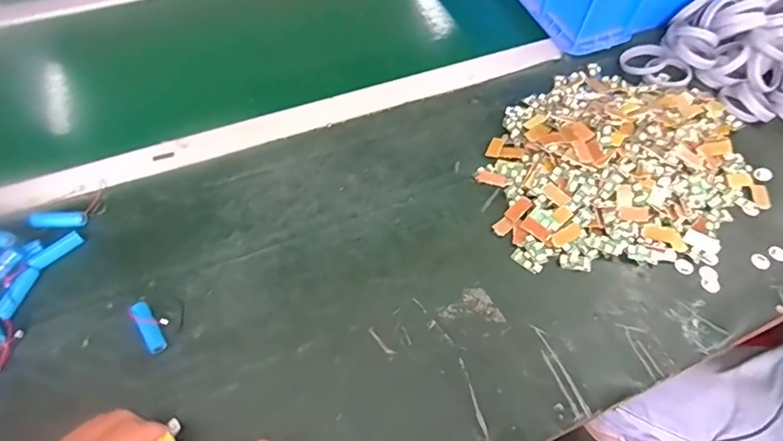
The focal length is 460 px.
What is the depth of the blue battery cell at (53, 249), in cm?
46.0
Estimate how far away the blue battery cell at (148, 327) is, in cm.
41.9
